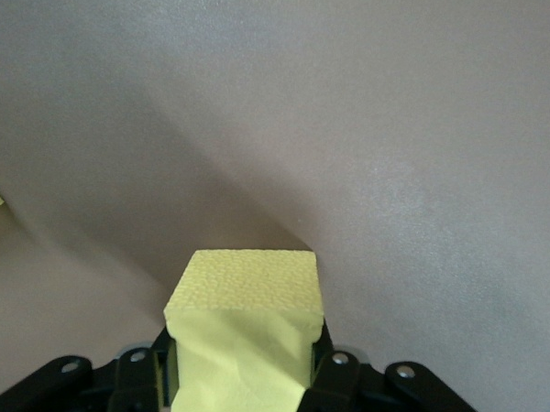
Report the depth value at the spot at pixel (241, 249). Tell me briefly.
Roughly 18.0 cm.

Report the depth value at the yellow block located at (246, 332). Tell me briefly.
Roughly 12.3 cm.

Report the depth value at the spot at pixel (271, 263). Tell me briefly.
Roughly 15.9 cm.

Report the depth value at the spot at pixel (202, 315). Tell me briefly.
Roughly 12.3 cm.

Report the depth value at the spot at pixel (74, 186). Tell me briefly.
Roughly 17.5 cm.

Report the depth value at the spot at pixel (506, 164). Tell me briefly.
Roughly 16.6 cm.

